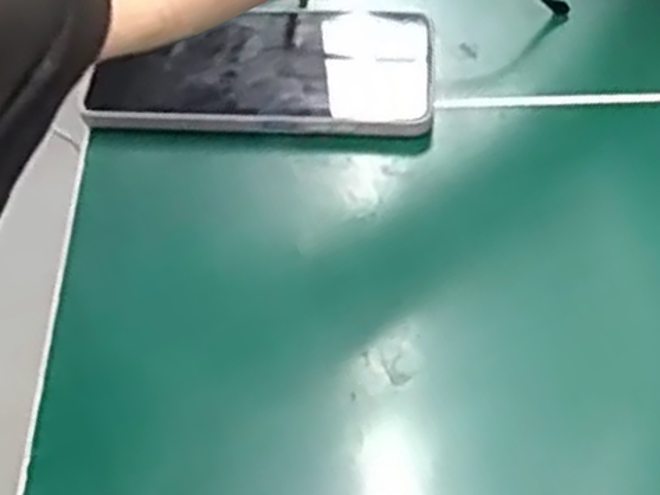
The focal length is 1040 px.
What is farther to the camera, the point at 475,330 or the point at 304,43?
the point at 475,330

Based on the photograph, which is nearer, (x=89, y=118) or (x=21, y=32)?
(x=21, y=32)

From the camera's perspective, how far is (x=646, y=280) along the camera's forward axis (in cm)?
55.9

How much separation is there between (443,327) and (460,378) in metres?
0.032

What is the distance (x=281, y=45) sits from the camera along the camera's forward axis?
0.512 metres

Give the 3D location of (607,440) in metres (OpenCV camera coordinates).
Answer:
(0.153, 0.106, 0.586)

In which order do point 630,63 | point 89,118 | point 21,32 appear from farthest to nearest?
point 630,63 > point 89,118 > point 21,32

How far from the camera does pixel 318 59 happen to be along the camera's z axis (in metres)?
0.508

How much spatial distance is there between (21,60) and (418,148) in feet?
0.799

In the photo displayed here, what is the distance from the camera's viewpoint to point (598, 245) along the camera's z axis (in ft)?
1.814

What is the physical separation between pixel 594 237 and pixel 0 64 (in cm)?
36.4

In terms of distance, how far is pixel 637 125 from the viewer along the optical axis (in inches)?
20.17

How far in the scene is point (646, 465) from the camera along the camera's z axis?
58.1 centimetres

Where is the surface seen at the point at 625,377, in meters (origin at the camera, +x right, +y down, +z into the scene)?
(0.161, 0.071, 0.577)

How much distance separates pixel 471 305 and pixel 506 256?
0.114ft

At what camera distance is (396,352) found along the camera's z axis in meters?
0.586

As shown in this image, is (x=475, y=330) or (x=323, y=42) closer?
(x=323, y=42)

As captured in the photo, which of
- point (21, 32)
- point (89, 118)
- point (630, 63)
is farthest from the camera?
point (630, 63)

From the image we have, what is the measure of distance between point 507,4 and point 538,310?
166mm

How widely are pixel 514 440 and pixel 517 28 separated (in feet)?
0.757

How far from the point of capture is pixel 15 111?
11.11 inches

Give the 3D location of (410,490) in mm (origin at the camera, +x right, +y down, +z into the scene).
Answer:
(46, 139, 602)

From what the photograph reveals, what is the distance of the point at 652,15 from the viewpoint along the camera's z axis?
540 mm
